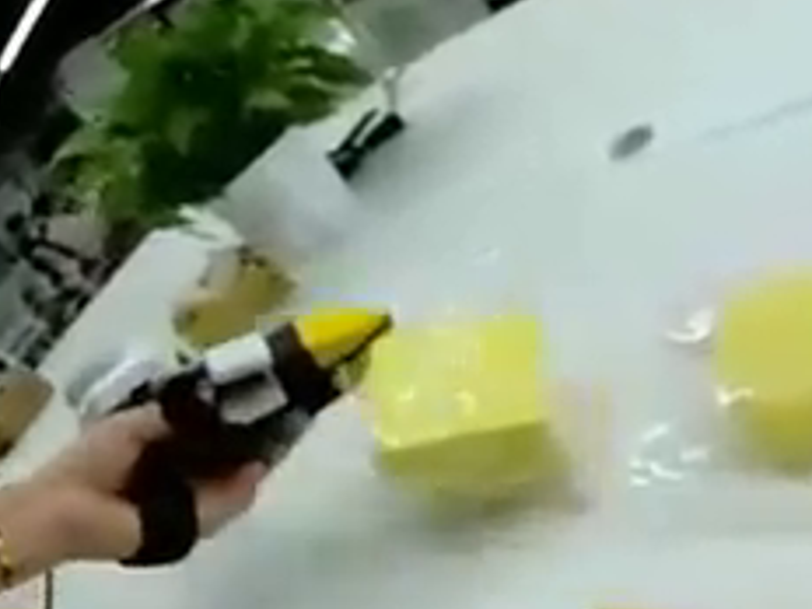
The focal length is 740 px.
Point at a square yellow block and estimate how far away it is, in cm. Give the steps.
Location: (456, 393)
Edge pixels: (374, 428), (552, 393)
Apparent size = sqrt((552 - 374)^2 + (428 - 393)^2) = 181 px
True size: about 8.6 cm
Distance from the camera = focal length * true size / apparent size = 740 * 8.6 / 181 = 35.2 cm
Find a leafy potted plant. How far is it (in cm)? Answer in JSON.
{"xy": [222, 78], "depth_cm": 77.6}
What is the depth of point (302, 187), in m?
0.84
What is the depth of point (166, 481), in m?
0.38
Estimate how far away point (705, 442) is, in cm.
28.7
